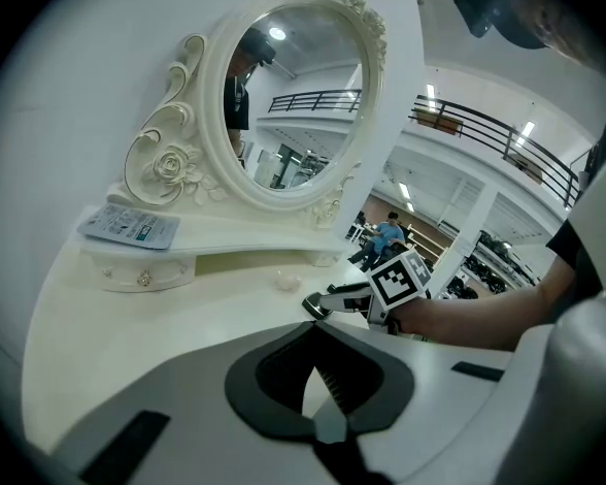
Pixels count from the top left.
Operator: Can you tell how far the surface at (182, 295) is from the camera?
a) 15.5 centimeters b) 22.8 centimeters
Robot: b) 22.8 centimeters
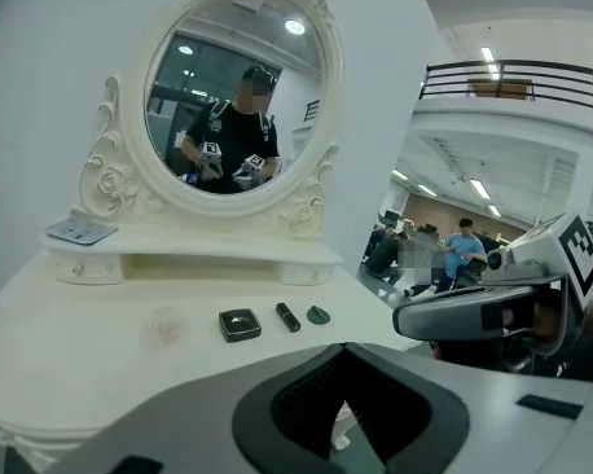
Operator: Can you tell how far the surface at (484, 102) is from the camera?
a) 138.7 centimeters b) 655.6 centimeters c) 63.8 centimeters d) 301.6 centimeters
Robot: a) 138.7 centimeters
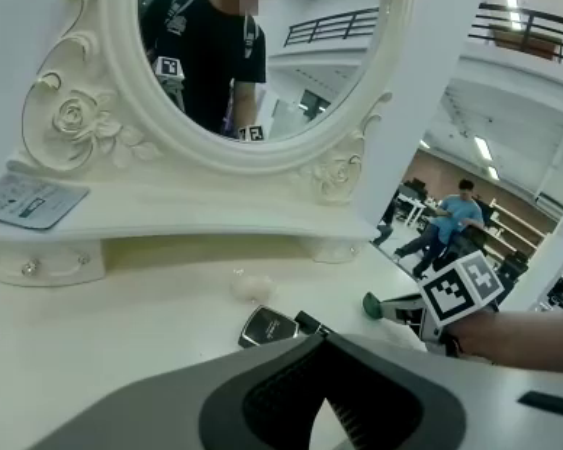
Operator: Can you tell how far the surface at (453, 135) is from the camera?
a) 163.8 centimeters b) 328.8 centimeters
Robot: b) 328.8 centimeters
